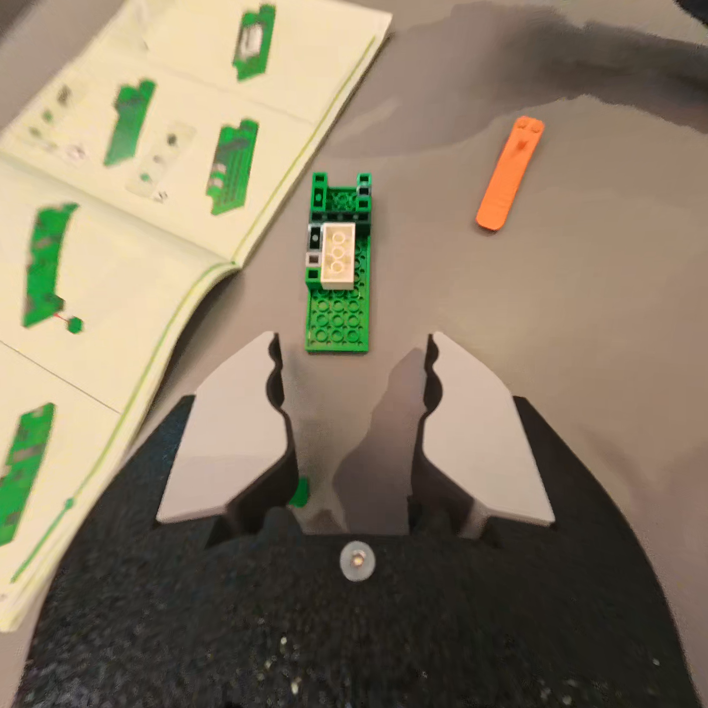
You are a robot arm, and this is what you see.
The z-distance from the camera to pixel x=676, y=249 is 16.6 centimeters.
Along the camera's viewing axis, pixel x=0, y=418 is 14.7 centimeters out.
From pixel x=570, y=348 to pixel x=428, y=22 it is 23.9 centimeters.
Given pixel x=657, y=2 and pixel x=570, y=348, the farther one from the lens is pixel x=657, y=2.
The z-distance from the camera to pixel x=397, y=495 is 14.0 centimeters.
The range from the camera to pixel x=452, y=395 is 9.1 centimeters.
Pixel x=428, y=22 sits 20.6 centimeters from the camera.
